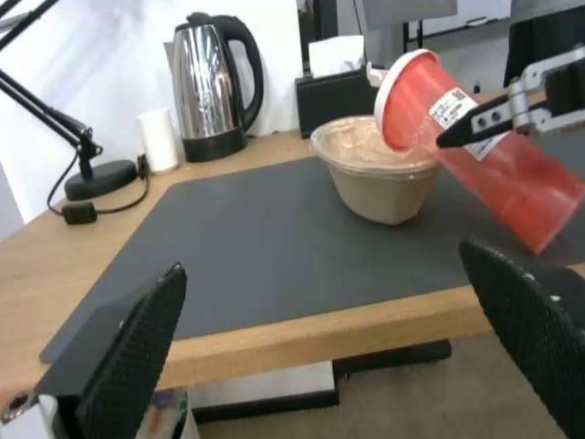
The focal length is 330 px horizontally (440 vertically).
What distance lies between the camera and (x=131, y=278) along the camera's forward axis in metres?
0.36

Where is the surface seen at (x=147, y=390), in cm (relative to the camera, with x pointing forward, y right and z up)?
(9.1, -4.0, -3.5)

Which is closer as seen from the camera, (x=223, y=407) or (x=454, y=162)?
(x=454, y=162)

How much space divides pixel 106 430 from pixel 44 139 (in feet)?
3.34

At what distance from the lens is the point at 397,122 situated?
335mm

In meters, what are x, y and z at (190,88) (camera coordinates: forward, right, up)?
(0.712, -0.214, 0.208)

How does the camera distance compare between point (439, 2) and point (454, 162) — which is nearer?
point (454, 162)

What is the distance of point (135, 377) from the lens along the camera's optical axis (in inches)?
3.35

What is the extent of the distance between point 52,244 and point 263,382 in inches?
37.33

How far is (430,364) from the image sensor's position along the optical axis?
1.33 meters

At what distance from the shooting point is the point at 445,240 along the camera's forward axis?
0.32 metres

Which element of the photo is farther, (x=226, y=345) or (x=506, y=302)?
(x=226, y=345)

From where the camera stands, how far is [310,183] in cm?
51.6

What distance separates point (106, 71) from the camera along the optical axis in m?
0.83

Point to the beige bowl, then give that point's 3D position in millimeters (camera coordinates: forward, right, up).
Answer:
[375, 179], at (332, 83, 30)

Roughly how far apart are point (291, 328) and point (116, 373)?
0.606ft

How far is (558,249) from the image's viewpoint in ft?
0.93

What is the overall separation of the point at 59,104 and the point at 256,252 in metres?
0.77
